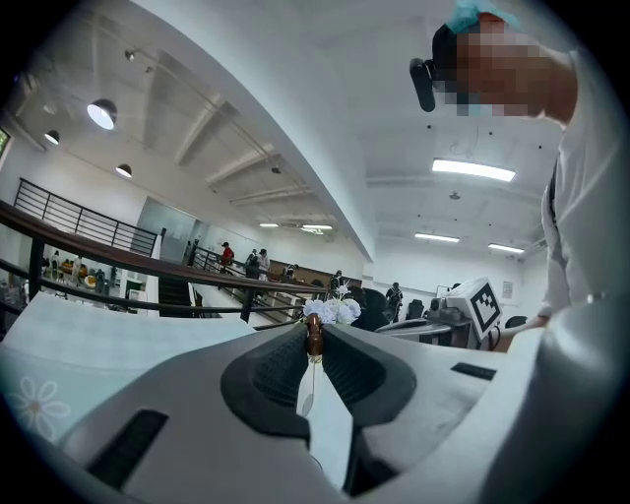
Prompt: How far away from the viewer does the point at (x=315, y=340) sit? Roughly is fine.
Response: 0.1 metres

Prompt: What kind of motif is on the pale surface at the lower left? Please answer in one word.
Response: Flower

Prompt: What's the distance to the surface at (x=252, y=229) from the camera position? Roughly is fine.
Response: 6.1 metres

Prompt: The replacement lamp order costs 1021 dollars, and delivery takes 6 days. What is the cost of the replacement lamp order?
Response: The replacement lamp order costs 1021 dollars.

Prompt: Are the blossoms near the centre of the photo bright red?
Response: No, they are whitish.

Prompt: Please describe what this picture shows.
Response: A fisheye view from a gripper shows a large indoor space with dark railings, ceiling lights, several people in the background, and a person in a light-coloured top standing close by on the right.

